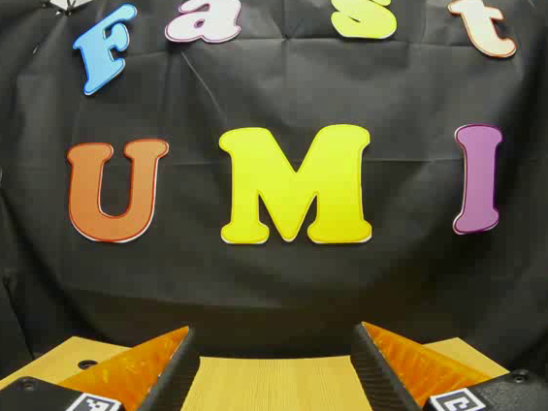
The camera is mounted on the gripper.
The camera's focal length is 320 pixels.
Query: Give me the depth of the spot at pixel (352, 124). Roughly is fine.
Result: Depth: 67 centimetres.
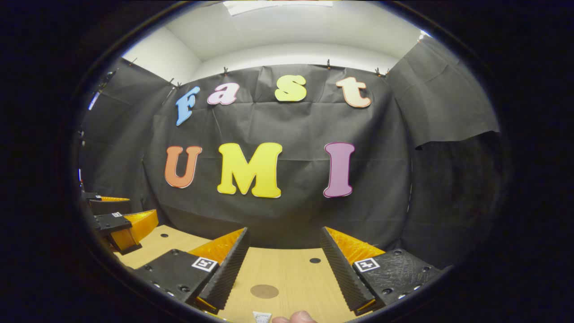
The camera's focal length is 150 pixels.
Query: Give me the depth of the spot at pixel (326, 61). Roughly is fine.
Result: Depth: 81 centimetres.
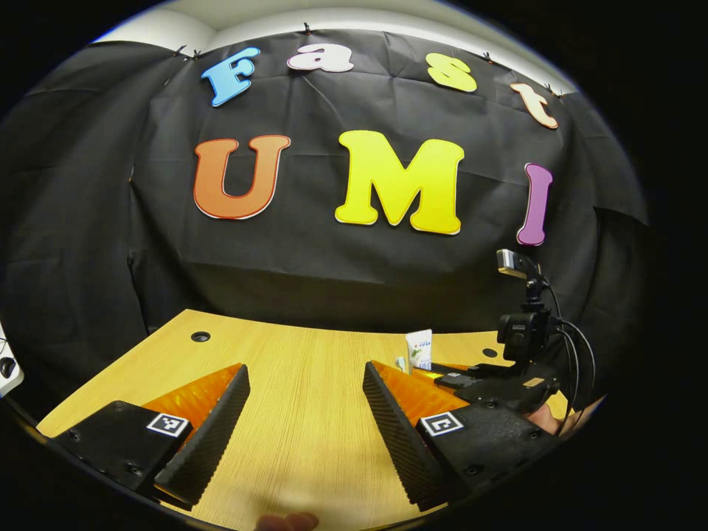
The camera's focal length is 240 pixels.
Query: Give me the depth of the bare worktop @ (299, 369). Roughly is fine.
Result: Depth: 44 centimetres.
